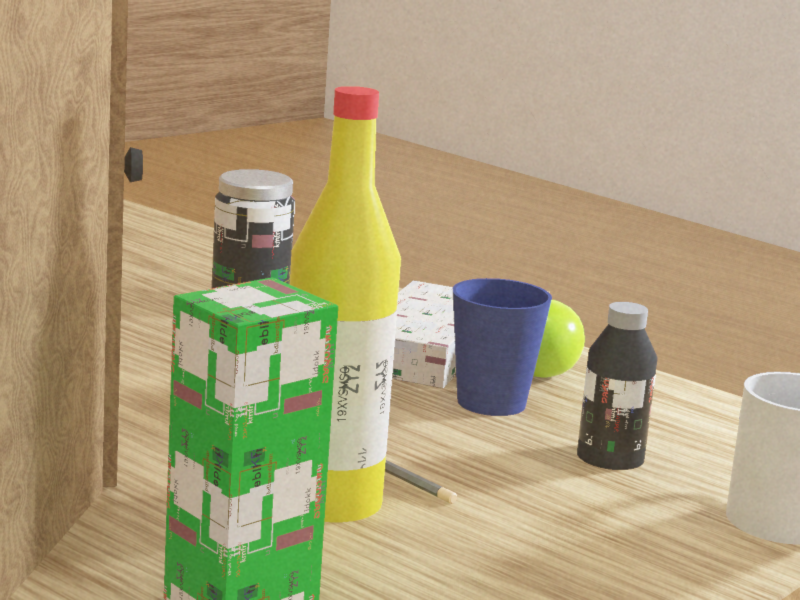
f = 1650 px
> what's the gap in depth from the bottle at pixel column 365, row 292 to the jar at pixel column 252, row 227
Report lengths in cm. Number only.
42
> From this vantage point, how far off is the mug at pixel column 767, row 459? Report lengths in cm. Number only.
118
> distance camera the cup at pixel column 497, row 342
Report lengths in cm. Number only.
135
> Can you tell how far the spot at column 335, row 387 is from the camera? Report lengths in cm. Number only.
113
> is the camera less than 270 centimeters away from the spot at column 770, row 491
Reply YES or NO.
YES
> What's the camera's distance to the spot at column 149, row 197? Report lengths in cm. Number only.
433
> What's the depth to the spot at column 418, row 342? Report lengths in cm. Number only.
143
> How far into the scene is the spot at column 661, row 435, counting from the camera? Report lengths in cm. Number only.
137
